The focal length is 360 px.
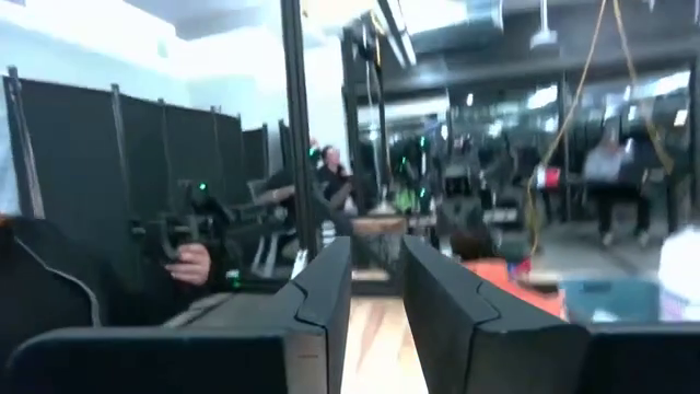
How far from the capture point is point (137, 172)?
80.65 inches

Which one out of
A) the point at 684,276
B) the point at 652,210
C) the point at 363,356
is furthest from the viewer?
the point at 652,210

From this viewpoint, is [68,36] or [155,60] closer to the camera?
[68,36]

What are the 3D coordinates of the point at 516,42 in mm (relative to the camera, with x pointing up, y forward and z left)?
(1552, 3525, -1693)

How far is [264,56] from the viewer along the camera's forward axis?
3.610 meters

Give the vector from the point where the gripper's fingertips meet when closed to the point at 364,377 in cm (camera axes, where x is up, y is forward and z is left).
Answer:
(-22.5, 37.1, -1.3)

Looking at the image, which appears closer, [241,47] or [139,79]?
[139,79]

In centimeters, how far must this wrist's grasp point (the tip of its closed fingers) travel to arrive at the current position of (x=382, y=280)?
70.9

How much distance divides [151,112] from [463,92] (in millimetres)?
2882

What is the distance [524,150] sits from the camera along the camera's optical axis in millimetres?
3600

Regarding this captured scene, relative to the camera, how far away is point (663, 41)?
3.205 metres

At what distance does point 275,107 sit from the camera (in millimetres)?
3649

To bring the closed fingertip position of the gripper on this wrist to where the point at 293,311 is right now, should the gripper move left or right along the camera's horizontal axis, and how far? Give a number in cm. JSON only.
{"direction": "left", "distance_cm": 2.0}

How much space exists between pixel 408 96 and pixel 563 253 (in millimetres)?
2103

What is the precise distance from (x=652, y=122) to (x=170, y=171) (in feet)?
13.798

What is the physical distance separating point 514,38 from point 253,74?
265.7 cm

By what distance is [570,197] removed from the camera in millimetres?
3649

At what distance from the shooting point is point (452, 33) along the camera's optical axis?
360.5 cm

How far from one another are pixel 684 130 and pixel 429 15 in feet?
8.456

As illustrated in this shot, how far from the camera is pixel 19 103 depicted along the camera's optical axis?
1.486 metres

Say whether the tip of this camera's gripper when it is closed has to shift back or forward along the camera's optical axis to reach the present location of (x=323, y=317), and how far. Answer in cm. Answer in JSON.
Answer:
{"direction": "back", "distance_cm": 4.8}

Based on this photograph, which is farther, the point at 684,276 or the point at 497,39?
the point at 497,39

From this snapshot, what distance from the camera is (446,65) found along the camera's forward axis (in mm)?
3666

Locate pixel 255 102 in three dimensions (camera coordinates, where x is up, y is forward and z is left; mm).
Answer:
(979, 3655, 945)

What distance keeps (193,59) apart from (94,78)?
103.1 cm

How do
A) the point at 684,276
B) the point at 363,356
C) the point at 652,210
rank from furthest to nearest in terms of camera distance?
the point at 652,210, the point at 363,356, the point at 684,276

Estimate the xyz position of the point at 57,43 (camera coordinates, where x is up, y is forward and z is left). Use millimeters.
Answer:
(1148, 2620, 2156)
